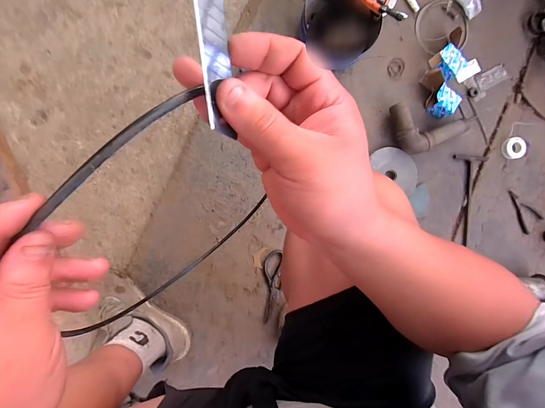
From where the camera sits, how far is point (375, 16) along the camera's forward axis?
2.349 feet

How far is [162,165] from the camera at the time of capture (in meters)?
0.76

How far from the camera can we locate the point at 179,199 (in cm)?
74.9

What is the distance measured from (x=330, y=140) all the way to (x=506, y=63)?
111.8 cm

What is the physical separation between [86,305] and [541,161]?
4.323ft

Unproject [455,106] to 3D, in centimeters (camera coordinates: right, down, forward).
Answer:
(52.6, -28.1, 82.7)

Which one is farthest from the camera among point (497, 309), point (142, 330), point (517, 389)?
point (142, 330)

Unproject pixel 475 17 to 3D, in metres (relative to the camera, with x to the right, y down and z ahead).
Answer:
(0.629, -0.580, 0.889)

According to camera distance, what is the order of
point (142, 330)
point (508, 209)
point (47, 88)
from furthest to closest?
point (508, 209), point (47, 88), point (142, 330)

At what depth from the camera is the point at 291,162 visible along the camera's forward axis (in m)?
0.16

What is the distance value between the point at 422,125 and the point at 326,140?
83.4 cm

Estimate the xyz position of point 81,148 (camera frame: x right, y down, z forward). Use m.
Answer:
(-0.500, -0.145, 0.753)

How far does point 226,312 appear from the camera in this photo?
2.557 ft

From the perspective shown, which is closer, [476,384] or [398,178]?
[476,384]

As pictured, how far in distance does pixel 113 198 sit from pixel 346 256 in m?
0.71

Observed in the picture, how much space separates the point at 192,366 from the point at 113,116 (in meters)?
0.69

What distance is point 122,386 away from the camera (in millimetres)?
464

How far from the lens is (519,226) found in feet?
3.11

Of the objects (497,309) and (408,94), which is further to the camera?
(408,94)

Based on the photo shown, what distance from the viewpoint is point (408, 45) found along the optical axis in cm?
85.5

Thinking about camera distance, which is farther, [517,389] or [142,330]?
[142,330]

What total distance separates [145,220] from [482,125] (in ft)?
3.48

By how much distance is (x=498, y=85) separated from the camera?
3.013 feet
